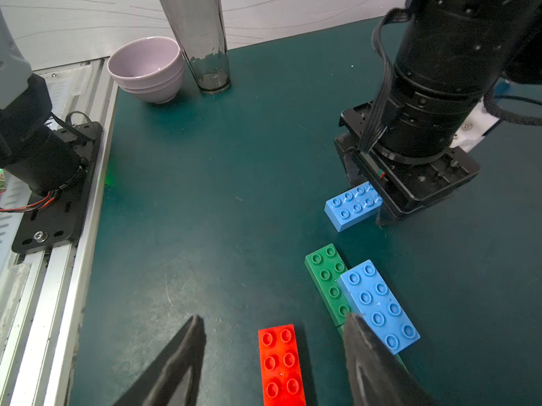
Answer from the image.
<question>Report the depth value at point (80, 141). Measure in inches. No need to be exact. Write numbers in words.</question>
<answer>thirteen inches</answer>
<question>How far are point (511, 161) and point (171, 363) from each other in inches? No need to be exact. Write numbers in words.</question>
<answer>eighteen inches</answer>
<question>From where this photo was taken, how far away is point (481, 227) in inches? No need to be exact. Write numbers in words.</question>
<answer>eleven inches</answer>
<question>Who's farther from the camera here, point (171, 363) or point (471, 31)?</question>
<answer>point (471, 31)</answer>
<question>Order point (511, 161) and point (458, 226) by distance to the camera: which is closest?</question>
<answer>point (458, 226)</answer>
<question>please estimate depth for point (182, 336)
Measure in inches. No need to be exact. Write numbers in words.</question>
<answer>three inches</answer>
<question>Could you work out the distance between point (471, 31) and point (458, 226) in inches? No need to be exact. Write numbers in words.</question>
<answer>nine inches</answer>
<question>What's the distance between point (481, 227) and point (80, 141) in inches? No need to be exact. Write numbers in words.</question>
<answer>twenty-two inches</answer>
